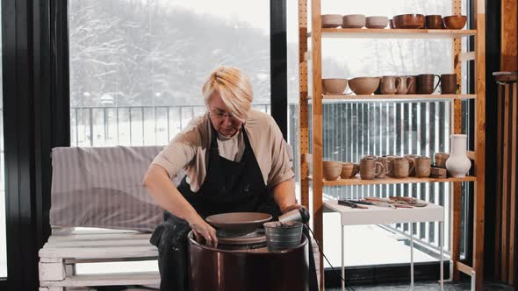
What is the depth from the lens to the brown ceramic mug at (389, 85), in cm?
292.0
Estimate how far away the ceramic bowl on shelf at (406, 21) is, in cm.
291.8
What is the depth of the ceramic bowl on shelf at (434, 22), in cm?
297.3
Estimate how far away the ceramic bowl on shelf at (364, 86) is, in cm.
289.8
